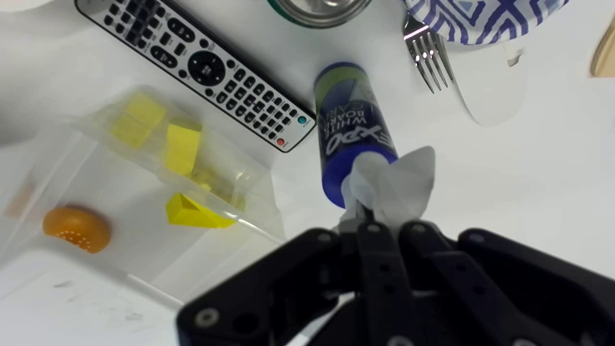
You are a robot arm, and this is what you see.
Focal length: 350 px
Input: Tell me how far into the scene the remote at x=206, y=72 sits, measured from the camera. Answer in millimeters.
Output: Close to 286mm.
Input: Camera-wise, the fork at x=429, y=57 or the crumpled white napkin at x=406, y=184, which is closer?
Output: I'd say the crumpled white napkin.
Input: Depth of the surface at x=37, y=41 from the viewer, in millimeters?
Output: Maybe 290mm.
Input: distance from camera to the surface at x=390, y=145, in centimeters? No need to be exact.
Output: About 21cm.
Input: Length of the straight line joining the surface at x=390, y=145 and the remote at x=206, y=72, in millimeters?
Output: Looks like 167mm.
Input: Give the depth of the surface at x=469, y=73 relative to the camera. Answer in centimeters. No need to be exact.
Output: Looks like 31cm.
